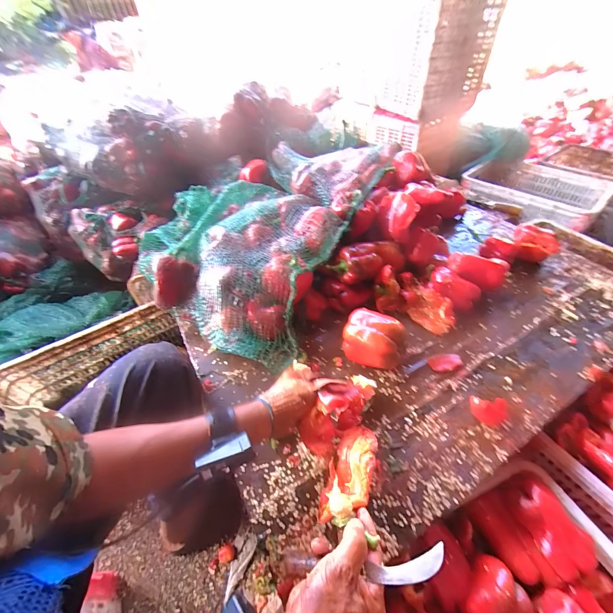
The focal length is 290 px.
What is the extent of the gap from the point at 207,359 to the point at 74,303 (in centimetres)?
97.2

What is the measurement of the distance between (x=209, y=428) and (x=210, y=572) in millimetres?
530

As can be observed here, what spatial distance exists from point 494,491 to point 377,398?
0.829 feet

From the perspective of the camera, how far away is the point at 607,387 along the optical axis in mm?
583

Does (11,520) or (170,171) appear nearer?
(11,520)

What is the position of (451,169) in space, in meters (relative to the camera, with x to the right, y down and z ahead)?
(0.809, -0.764, 1.616)

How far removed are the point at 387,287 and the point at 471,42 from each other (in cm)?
119.3

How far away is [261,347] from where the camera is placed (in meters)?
0.55

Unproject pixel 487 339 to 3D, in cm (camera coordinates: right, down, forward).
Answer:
(38.6, 7.0, 61.6)

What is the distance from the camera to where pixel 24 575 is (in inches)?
9.72

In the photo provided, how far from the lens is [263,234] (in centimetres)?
65.1

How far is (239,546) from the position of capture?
0.68m

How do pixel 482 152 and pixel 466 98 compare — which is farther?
pixel 482 152

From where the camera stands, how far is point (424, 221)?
76.3 centimetres

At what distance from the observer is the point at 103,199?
3.530ft

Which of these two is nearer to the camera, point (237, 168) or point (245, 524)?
point (245, 524)

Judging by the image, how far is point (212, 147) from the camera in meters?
1.15

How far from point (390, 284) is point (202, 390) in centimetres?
46.2

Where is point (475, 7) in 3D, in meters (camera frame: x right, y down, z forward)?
(0.620, -1.097, 1.060)

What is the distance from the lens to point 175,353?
49.2cm

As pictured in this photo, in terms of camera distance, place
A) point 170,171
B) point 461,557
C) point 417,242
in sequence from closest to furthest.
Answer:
point 461,557 → point 417,242 → point 170,171

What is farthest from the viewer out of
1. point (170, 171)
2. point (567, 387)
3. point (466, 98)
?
point (466, 98)

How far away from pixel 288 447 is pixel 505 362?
1.489 feet
